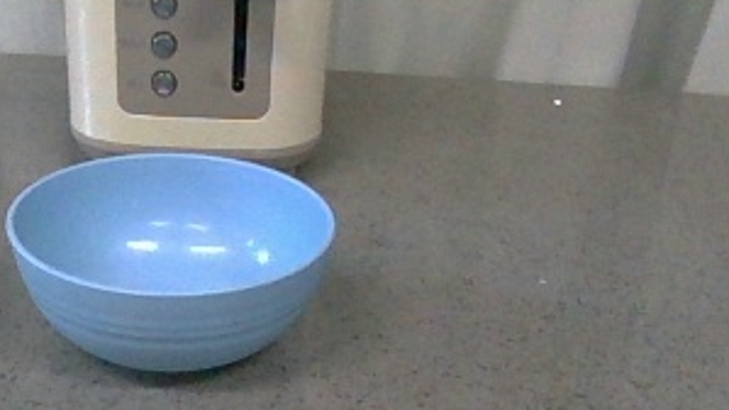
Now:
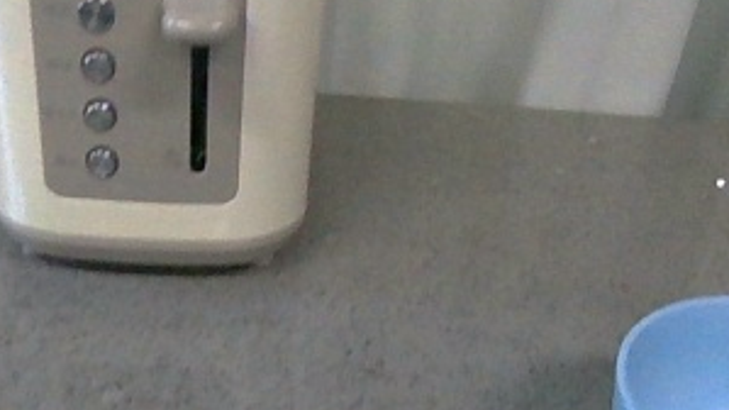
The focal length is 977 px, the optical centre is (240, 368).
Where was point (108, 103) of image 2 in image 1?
[170, 35]
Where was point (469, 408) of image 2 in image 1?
[452, 263]
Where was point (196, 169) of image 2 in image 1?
[236, 90]
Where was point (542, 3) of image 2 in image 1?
out of view
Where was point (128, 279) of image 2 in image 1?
hidden
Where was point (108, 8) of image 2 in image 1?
out of view
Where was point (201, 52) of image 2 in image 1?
out of view
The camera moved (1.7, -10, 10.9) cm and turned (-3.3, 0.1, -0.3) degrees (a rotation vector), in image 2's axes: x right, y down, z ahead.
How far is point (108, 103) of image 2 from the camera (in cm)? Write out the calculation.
Match in image 1: (170, 35)
Lens distortion: small
Corrected for the turn = (170, 35) rotated by (3.3, -0.1, 0.3) degrees = (169, -30)
Shift in y = -30 - 103 = -133 px
Pixels from centre = -30 - 368 = -398 px
Depth = (focal length * move down - pixels from centre * move ahead) / shift = (977 * (-10) - (-398) * 10.9) / (-133) = (-9770 - (-4338.2)) / (-133) = -5431.8 / (-133) = 40.8 cm
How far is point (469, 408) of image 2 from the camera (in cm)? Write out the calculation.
Match in image 1: (452, 263)
Lens distortion: small
Corrected for the turn = (452, 263) rotated by (3.3, -0.1, 0.3) degrees = (453, 207)
Shift in y = 207 - 408 = -201 px
Pixels from centre = 207 - 368 = -161 px
Depth = (focal length * move down - pixels from centre * move ahead) / shift = (977 * (-10) - (-161) * 10.9) / (-201) = (-9770 - (-1754.9)) / (-201) = -8015.1 / (-201) = 39.9 cm
